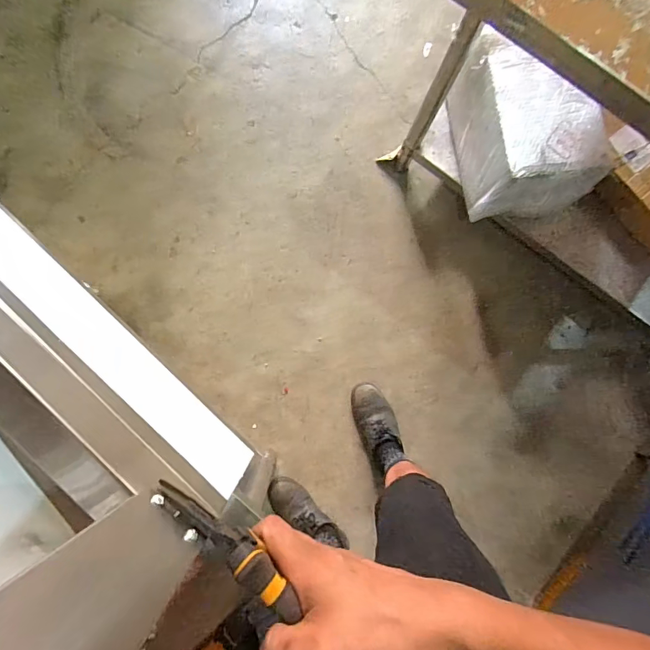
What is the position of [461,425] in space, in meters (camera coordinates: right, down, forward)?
(0.445, 0.327, 1.417)

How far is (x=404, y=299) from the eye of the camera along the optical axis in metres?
1.420

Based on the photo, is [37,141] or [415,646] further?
[37,141]

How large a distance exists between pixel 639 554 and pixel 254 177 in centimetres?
169.1

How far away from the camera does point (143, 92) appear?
1461 mm

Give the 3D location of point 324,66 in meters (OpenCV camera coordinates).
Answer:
(-0.003, -0.884, 1.482)

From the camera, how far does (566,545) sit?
1.335 m

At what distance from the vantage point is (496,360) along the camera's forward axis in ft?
4.842

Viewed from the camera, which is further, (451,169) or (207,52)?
(207,52)

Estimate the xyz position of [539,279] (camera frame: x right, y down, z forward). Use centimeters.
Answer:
(69.3, -14.6, 140.2)

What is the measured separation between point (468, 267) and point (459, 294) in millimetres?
105

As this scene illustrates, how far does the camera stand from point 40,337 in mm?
322

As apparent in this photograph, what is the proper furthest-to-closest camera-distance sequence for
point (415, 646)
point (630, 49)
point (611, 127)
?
point (611, 127) > point (630, 49) > point (415, 646)

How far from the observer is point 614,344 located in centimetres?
140.2

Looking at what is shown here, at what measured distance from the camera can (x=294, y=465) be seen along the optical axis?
1.388m

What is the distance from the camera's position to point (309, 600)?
0.259 meters

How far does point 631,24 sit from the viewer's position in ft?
2.261

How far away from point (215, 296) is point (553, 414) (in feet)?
3.856

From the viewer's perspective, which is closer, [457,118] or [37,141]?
[457,118]

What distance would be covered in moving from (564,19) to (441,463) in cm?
116.5

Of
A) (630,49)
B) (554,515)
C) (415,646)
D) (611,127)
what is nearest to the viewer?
(415,646)

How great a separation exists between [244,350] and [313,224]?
0.473 metres

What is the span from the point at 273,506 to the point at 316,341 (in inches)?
20.24
